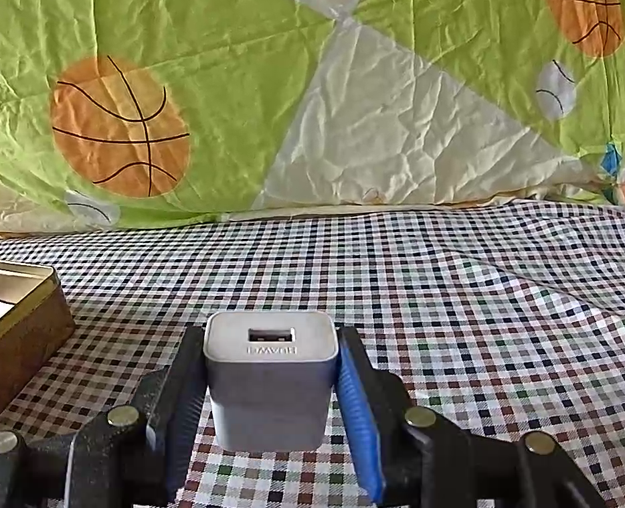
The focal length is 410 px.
distance camera the checkered tablecloth at pixel x=498, y=320
[cm]
27.2 cm
depth from camera for the white USB charger at pixel x=270, y=377
[cm]
10.8 cm
Depth reading at the spot at pixel x=310, y=90? [cm]
37.5 cm
What distance separates the white USB charger at pixel x=270, y=377 from the checkered tablecloth at pixel x=498, y=320? [cm]
21.9 cm
Estimate the camera's range to the spot at pixel x=471, y=301. [cm]
29.7 cm
Give me the direct distance from the spot at pixel x=296, y=491 to the spot at pixel x=226, y=38. [cm]
36.8 cm
How far back from the lens is the spot at pixel x=226, y=38? [cm]
34.5 cm
